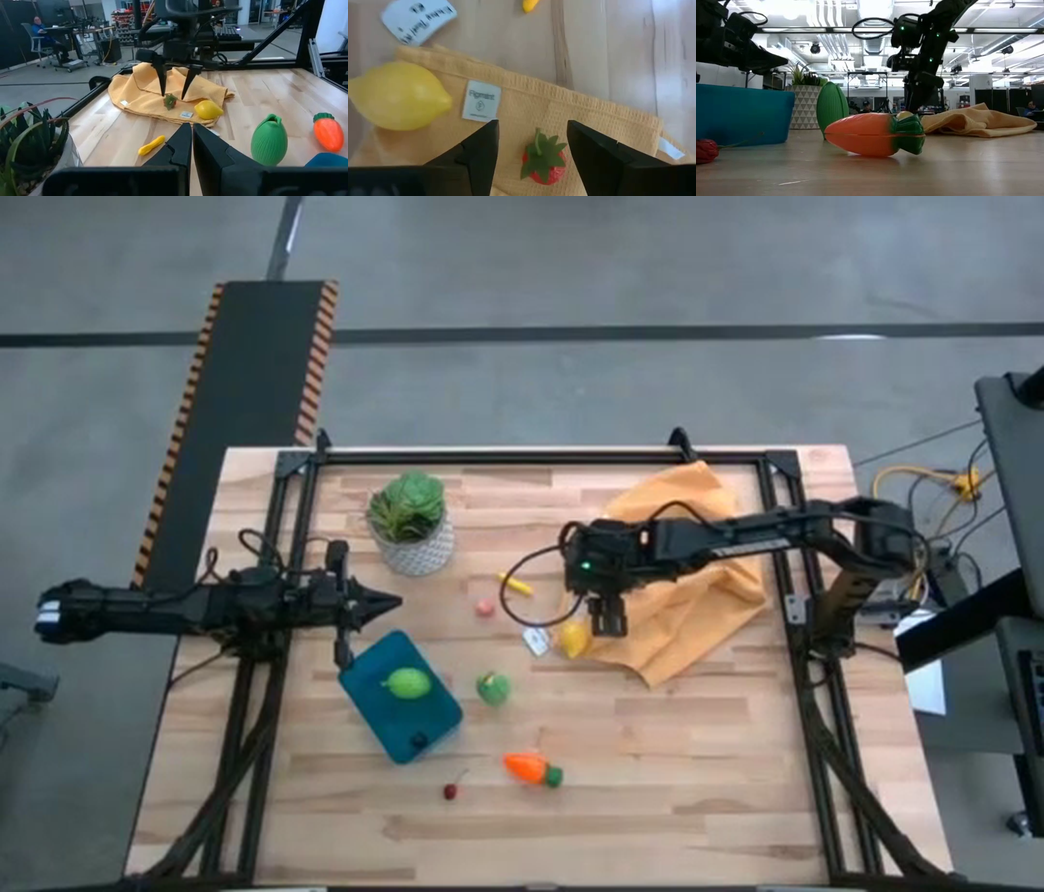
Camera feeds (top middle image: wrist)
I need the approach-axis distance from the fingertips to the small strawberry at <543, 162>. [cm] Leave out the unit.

1.2

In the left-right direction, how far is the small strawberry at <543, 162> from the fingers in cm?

right 0.7

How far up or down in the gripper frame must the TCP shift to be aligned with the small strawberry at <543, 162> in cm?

down 3.9

